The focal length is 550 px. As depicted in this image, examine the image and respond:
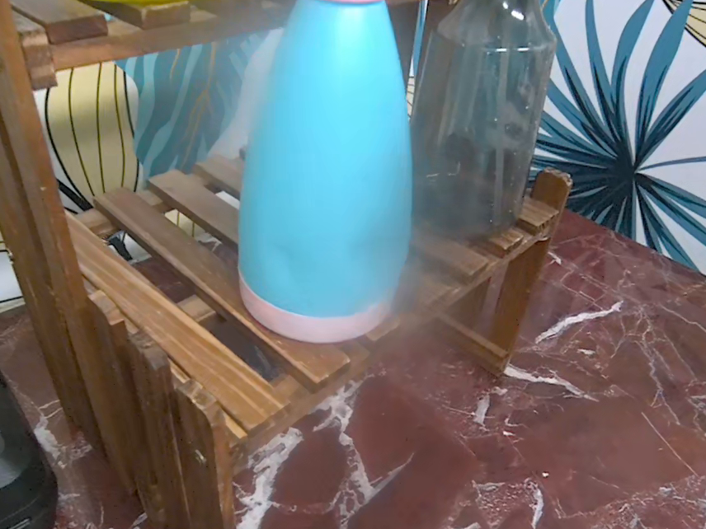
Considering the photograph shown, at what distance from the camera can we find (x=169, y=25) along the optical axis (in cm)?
25.1

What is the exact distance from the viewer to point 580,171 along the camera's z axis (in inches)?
31.40

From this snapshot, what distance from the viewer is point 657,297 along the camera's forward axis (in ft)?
1.995

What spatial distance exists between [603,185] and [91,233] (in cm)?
66.9

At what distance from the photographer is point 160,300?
0.929ft

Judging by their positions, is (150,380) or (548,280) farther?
(548,280)

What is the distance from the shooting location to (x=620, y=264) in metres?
0.654

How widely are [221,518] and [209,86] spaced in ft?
1.522

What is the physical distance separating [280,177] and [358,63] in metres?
0.051

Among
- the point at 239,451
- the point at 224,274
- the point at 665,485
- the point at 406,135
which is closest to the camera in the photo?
the point at 239,451

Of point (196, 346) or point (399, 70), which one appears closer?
point (399, 70)

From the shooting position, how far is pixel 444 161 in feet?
1.140

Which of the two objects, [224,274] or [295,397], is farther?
[224,274]

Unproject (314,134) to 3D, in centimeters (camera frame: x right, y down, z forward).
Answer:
(-1.6, -4.7, 22.4)

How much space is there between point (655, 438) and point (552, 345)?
0.371 feet

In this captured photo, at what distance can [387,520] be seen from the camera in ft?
1.185

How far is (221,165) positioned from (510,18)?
0.212 m

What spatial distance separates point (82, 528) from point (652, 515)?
38.8 cm

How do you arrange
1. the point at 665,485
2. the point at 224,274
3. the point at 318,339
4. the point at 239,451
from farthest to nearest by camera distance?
the point at 665,485, the point at 224,274, the point at 318,339, the point at 239,451

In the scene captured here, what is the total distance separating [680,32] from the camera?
0.668 metres

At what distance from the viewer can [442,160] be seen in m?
0.347

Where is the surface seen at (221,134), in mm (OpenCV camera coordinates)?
(-149, -133, 628)

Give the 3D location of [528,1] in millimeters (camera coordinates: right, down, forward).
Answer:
(88, -125, 309)
